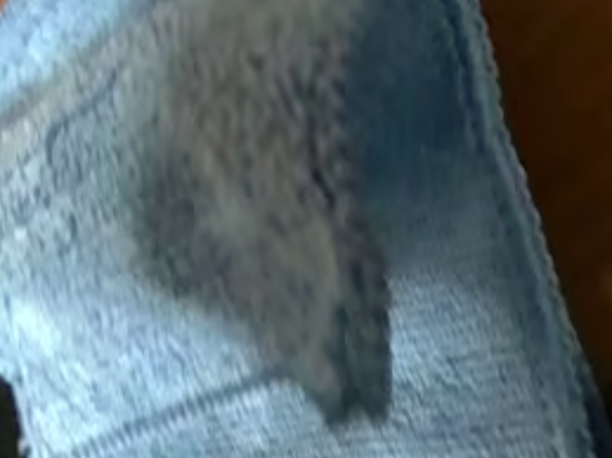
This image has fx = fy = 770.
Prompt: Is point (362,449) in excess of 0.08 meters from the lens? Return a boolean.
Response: True

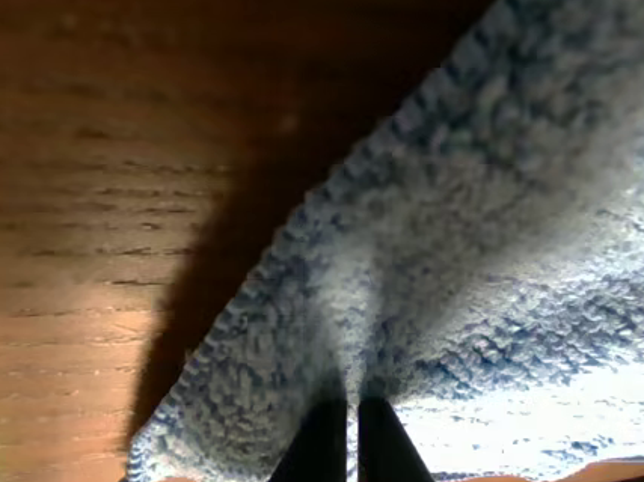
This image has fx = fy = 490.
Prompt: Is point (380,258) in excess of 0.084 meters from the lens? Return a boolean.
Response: False

